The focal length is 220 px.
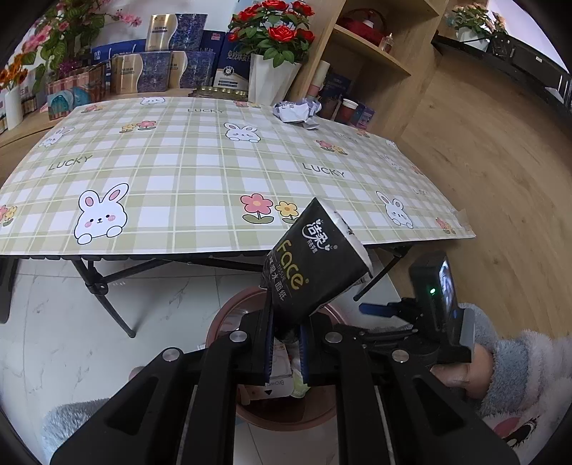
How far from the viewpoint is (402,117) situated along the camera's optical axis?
77.4 cm

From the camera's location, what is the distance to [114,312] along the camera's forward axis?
1.211ft

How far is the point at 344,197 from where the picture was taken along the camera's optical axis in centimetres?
35.2

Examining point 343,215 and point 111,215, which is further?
point 343,215

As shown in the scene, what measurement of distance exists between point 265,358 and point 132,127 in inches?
18.32

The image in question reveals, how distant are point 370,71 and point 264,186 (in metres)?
1.008

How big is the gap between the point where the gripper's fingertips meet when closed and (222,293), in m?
0.615

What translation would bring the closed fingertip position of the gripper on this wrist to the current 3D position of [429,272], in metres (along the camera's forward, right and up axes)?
(0.033, 0.129, 0.004)

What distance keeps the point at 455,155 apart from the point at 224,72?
3.211ft

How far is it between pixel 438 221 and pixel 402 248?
0.575 feet

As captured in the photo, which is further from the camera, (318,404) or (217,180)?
(318,404)

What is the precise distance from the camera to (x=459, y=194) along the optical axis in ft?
2.052

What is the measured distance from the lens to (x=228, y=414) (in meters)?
0.044

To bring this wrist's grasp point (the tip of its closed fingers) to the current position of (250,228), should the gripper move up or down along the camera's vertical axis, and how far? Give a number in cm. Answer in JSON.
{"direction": "up", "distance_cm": 4.5}

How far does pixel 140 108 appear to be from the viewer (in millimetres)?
383

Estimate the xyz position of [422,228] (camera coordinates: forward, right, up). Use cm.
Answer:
(38.8, 28.2, 2.0)

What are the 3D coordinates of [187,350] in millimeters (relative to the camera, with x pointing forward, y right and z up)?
(532, -279, -325)

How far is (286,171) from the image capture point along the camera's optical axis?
34.8cm

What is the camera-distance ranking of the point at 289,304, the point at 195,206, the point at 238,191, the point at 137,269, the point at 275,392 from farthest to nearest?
the point at 275,392 > the point at 137,269 > the point at 238,191 > the point at 195,206 > the point at 289,304

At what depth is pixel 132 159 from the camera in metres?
0.257

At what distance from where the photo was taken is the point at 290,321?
3.78 inches

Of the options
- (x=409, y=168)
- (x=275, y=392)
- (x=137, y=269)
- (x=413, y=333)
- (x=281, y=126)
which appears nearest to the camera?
(x=413, y=333)

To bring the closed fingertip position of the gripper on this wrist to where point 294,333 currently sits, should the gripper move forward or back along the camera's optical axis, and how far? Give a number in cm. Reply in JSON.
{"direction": "back", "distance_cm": 3.0}

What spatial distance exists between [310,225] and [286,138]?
0.410 metres

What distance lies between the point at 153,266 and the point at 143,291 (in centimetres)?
39.2

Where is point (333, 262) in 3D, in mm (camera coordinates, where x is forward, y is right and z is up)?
(83, 19, -9)

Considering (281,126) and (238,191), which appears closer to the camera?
(238,191)
